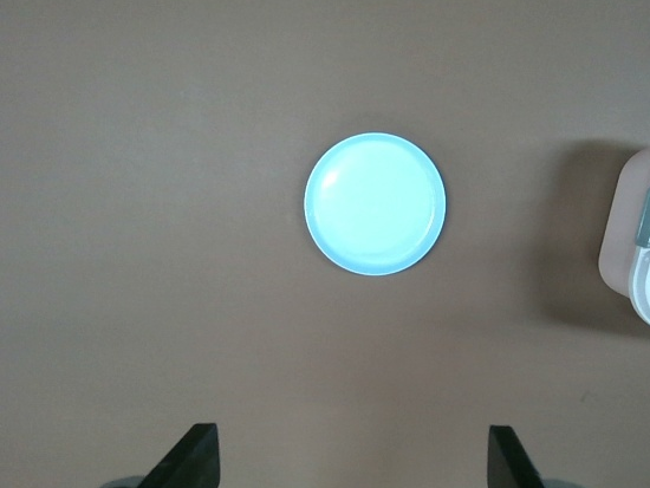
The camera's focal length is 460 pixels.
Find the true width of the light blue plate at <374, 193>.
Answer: roughly 18.5 cm
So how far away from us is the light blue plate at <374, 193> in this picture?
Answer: roughly 61.4 cm
